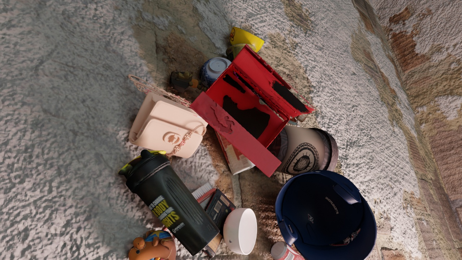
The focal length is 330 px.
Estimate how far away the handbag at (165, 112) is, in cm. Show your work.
Edges: (128, 74), (190, 156)
Actual size ≈ 24.3 cm
Apparent size = √((190 − 128)² + (156 − 74)²) = 103 px
Distance from the camera = focal length × actual size ÷ apparent size = 330 × 24.3 ÷ 103 = 77.9 cm
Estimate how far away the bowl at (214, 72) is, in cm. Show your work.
Edges: (225, 58), (202, 84)
Actual size ≈ 10.0 cm
Apparent size = √((225 − 202)² + (84 − 58)²) = 35 px
Distance from the camera = focal length × actual size ÷ apparent size = 330 × 10.0 ÷ 35 = 94.3 cm
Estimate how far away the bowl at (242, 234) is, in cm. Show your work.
Edges: (240, 207), (240, 254)
Actual size ≈ 11.1 cm
Apparent size = 254 − 207 = 47 px
Distance from the camera = focal length × actual size ÷ apparent size = 330 × 11.1 ÷ 47 = 77.9 cm
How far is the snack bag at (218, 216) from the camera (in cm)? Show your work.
Edges: (226, 197), (202, 250)
Actual size ≈ 13.8 cm
Apparent size = √((226 − 202)² + (250 − 197)²) = 58 px
Distance from the camera = focal length × actual size ÷ apparent size = 330 × 13.8 ÷ 58 = 78.5 cm
